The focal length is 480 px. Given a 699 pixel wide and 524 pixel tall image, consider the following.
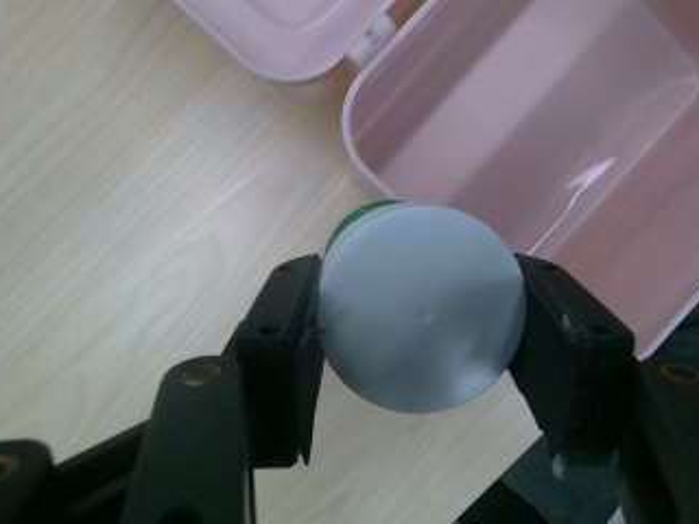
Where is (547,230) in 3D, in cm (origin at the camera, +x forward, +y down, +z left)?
(30.8, -2.1, -13.1)

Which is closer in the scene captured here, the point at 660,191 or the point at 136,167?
the point at 660,191

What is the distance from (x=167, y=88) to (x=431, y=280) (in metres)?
0.258

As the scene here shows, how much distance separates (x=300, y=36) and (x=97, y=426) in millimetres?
272

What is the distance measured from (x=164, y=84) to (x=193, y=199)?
0.070 metres

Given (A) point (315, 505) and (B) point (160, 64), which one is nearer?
(B) point (160, 64)

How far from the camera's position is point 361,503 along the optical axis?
1.070 ft

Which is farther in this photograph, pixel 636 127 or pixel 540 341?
pixel 636 127

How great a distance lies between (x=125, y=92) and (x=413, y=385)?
274 mm

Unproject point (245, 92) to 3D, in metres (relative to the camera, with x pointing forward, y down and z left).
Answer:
(0.290, -0.103, 0.063)

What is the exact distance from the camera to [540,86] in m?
0.297

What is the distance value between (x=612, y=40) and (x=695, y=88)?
0.065m

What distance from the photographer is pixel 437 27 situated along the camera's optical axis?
28.9 centimetres

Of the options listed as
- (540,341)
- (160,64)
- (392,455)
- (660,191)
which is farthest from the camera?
(392,455)

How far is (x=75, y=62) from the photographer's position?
28.3 centimetres

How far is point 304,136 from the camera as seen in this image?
295 mm

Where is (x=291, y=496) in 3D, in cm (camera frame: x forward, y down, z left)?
(32.3, 16.0, 3.9)

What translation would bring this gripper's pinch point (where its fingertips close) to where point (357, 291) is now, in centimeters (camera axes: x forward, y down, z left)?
(-2.4, -0.2, 1.3)

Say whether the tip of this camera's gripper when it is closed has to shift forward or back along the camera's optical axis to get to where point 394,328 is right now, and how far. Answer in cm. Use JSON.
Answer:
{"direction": "back", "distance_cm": 2.4}

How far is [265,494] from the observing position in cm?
32.2

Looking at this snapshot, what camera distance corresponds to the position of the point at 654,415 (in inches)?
2.38

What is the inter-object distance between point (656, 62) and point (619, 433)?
12.43 inches

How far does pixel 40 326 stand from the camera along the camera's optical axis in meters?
0.301

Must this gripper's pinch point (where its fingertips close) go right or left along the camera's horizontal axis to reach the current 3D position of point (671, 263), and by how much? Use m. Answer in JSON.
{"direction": "right", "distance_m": 0.133}

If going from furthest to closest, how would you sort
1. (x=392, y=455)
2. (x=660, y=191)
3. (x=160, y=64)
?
(x=392, y=455) > (x=160, y=64) > (x=660, y=191)

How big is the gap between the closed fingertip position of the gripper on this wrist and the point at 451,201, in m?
0.203

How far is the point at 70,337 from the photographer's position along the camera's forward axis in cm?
30.3
